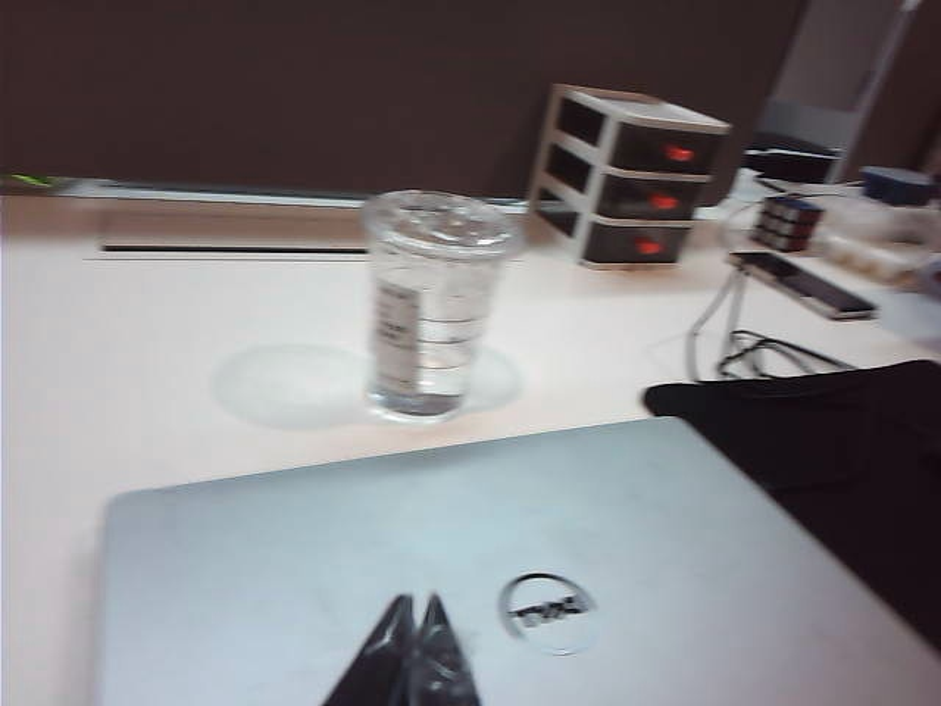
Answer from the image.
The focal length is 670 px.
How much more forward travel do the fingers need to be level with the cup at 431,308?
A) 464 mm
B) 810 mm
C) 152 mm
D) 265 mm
D)
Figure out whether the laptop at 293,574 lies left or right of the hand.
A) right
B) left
B)
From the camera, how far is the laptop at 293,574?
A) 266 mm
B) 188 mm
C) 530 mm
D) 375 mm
A)
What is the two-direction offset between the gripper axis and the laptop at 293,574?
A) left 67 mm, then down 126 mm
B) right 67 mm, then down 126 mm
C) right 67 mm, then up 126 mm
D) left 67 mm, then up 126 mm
A)
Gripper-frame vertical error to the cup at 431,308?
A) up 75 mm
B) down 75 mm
B)
